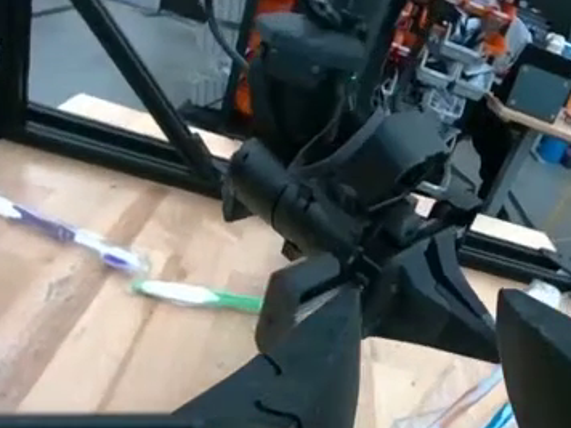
[request] Which one is farther, camera-wise: the spot at (456, 50) or the spot at (92, 361)?
[reply] The spot at (456, 50).
[request] Tell me the distance from the viewpoint to the spot at (414, 122).
[reply] ~272 millimetres.
[request] What's the spatial distance between the spot at (414, 122) and the spot at (456, 50)?
[reply] ~1827 millimetres.
[request] dist the spot at (28, 258) to the spot at (92, 361)?
[reply] ~123 millimetres.
[request] From where this photo was taken, how far away is the spot at (28, 258)?
[reply] ~455 millimetres.
[request] Find the depth of the spot at (409, 417).
[reply] ~390 millimetres.
